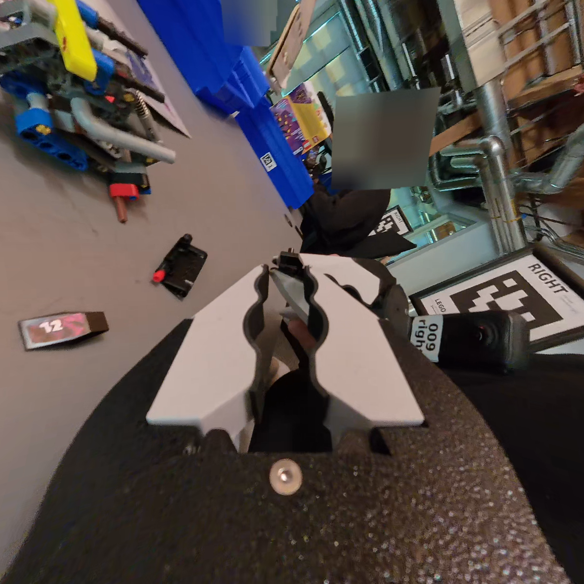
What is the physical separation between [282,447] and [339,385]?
0.166 meters

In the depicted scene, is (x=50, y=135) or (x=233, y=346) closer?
(x=233, y=346)

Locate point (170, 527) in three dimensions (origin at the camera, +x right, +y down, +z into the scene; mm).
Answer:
(-20, 39, 43)

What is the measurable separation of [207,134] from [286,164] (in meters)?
0.382

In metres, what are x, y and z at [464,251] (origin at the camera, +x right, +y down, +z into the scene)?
(2.459, -0.584, 3.809)

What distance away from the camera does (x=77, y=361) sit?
0.357ft

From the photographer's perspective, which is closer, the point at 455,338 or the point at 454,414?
the point at 454,414

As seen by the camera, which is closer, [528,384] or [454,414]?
[454,414]

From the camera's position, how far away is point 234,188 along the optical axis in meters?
0.388

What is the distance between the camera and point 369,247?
1.213 metres

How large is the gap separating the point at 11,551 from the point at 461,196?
18.930ft

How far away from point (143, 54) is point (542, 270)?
802mm

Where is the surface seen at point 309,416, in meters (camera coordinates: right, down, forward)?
(0.016, 0.113, 0.239)

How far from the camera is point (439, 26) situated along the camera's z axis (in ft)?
12.753

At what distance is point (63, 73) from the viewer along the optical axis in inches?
4.68

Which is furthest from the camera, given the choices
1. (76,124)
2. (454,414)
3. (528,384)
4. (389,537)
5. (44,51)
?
(528,384)

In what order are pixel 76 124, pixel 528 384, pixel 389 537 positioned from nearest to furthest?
pixel 389 537 → pixel 76 124 → pixel 528 384

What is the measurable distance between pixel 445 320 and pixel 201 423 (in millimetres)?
215

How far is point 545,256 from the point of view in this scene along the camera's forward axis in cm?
62.1

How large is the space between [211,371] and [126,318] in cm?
9.1

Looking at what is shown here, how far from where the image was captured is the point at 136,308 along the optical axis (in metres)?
0.147

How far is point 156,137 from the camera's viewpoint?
17.1 cm

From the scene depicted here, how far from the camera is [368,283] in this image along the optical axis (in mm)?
203
